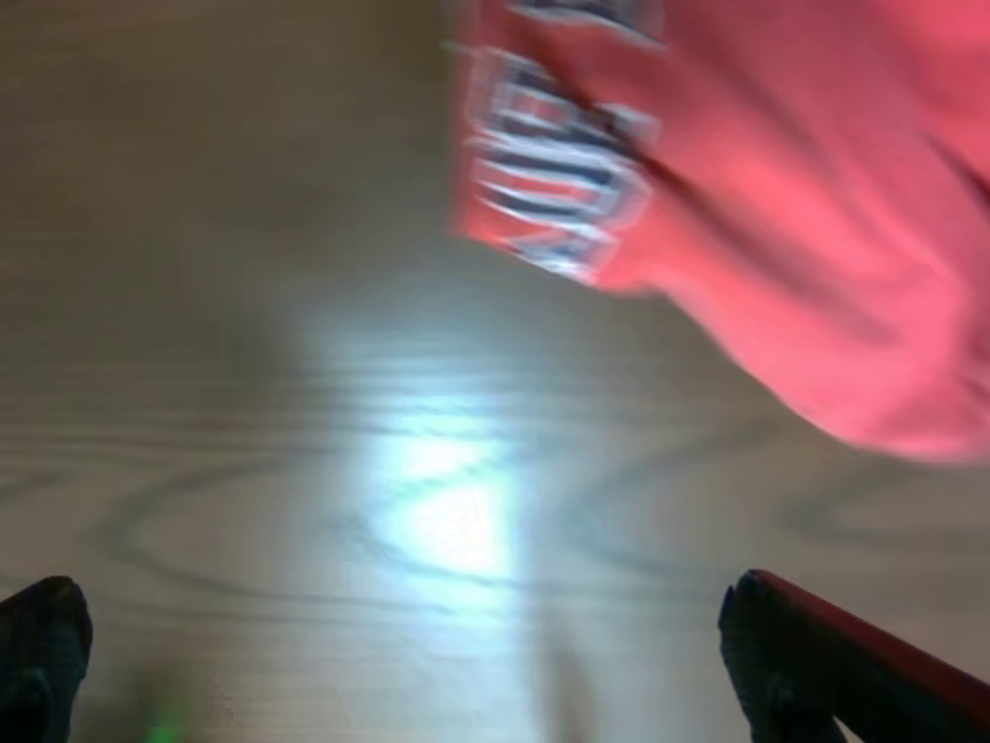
**What horizontal-and-vertical displacement aligns the gripper with the fabric at (770, 157)?
Options: right by 119 mm, up by 40 mm | left by 119 mm, up by 40 mm | right by 119 mm, down by 40 mm | left by 119 mm, down by 40 mm**
right by 119 mm, up by 40 mm

**The fabric at (770, 157): still ahead of the fingertips after they advance 290 mm in the direction they face?
Options: Yes | No**
No

